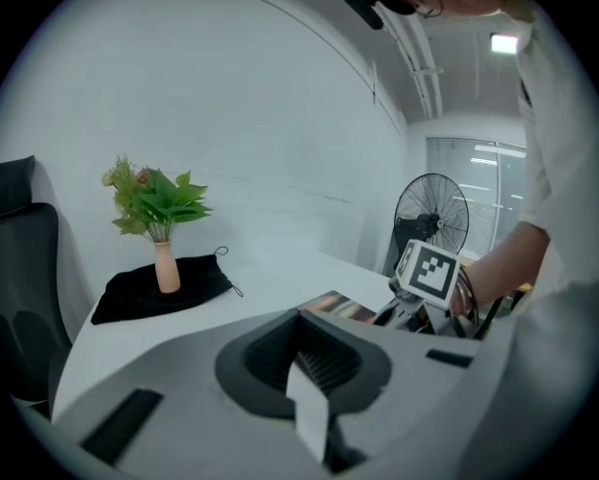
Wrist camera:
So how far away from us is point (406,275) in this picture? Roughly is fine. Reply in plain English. Point (406,275) appears at a camera distance of 15 centimetres.
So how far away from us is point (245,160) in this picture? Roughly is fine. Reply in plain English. Point (245,160) appears at a camera distance of 46 centimetres.
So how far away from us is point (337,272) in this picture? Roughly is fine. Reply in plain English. Point (337,272) appears at a camera distance of 56 centimetres.
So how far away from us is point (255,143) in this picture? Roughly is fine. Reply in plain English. Point (255,143) appears at a camera distance of 47 centimetres.
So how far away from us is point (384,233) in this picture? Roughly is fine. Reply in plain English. Point (384,233) appears at a camera distance of 154 centimetres.
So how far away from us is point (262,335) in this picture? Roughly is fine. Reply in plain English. Point (262,335) appears at a camera distance of 7 centimetres.
